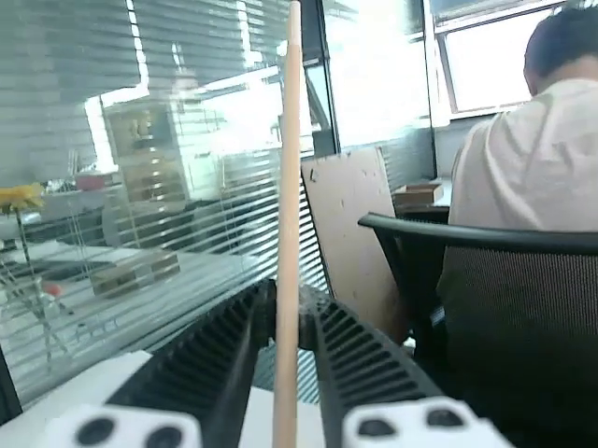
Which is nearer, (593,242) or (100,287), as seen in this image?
(593,242)

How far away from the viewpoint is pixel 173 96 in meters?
0.90

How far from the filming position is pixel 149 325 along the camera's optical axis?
82.7 centimetres

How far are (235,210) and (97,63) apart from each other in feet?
1.39

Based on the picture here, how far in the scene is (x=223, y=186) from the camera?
1003 mm

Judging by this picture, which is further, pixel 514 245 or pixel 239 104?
pixel 239 104

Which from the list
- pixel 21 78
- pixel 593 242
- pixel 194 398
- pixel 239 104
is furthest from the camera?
pixel 239 104

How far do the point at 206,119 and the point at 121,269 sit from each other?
38.9 cm

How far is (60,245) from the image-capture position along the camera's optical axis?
712 mm

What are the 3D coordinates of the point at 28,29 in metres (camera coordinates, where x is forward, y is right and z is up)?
(0.686, -0.429, 0.305)

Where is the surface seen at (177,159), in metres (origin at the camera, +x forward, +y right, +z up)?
(0.903, -0.248, 0.125)

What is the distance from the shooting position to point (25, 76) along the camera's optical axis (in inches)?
26.85

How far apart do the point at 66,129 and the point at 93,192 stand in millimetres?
116

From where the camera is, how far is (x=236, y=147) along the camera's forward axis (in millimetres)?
1042

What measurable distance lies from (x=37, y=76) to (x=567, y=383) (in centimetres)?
93.7

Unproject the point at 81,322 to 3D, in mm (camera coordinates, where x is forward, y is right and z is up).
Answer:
(732, -364, -180)

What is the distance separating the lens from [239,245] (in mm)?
1031

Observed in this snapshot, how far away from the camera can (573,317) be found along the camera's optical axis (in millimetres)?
559

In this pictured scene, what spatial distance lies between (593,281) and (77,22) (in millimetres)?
895

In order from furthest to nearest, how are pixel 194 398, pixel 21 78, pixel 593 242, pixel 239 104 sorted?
1. pixel 239 104
2. pixel 21 78
3. pixel 593 242
4. pixel 194 398

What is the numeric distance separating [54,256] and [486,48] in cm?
227.2

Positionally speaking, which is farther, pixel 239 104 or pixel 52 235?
pixel 239 104

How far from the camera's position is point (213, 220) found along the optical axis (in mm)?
972
